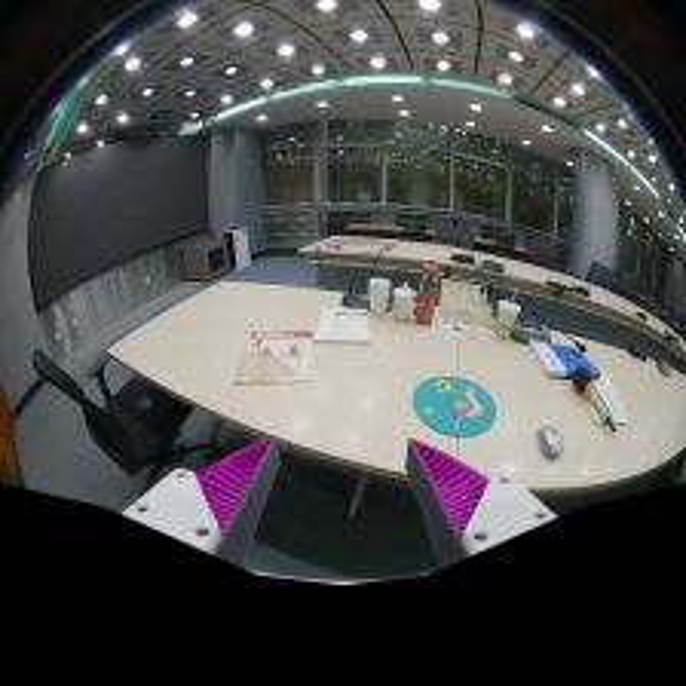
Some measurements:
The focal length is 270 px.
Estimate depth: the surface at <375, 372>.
0.73 meters
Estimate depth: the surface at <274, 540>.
0.90 meters
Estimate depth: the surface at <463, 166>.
4.07 meters
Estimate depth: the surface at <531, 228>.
4.26 meters
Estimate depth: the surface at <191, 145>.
3.00 meters
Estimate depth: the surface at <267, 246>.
5.53 meters
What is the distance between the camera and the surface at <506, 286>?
1.78 meters
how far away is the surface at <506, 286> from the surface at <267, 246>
5.06 meters
